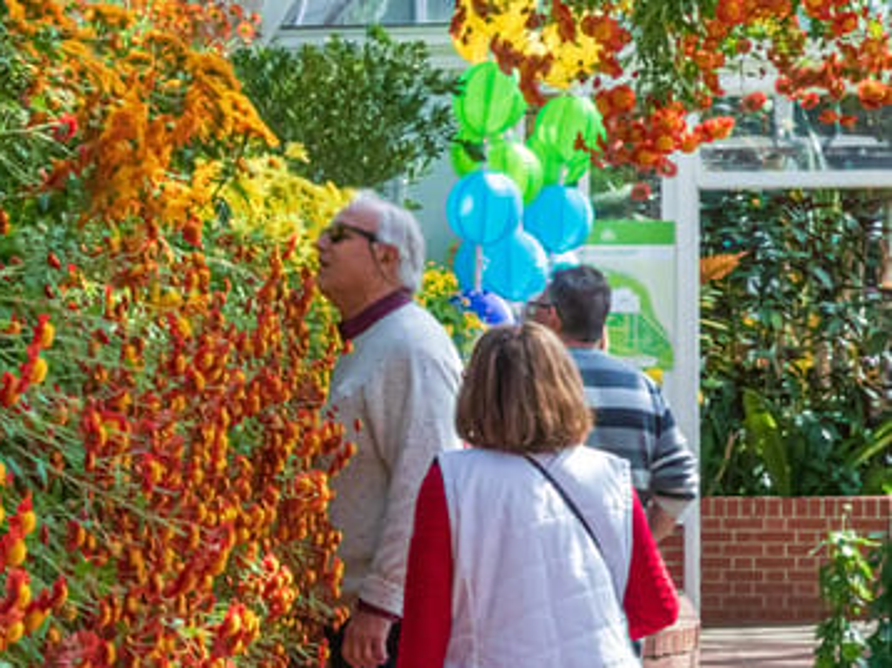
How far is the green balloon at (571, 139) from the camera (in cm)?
2084.8
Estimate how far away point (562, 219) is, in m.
20.267
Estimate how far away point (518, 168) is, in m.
20.112
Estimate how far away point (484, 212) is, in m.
18.718
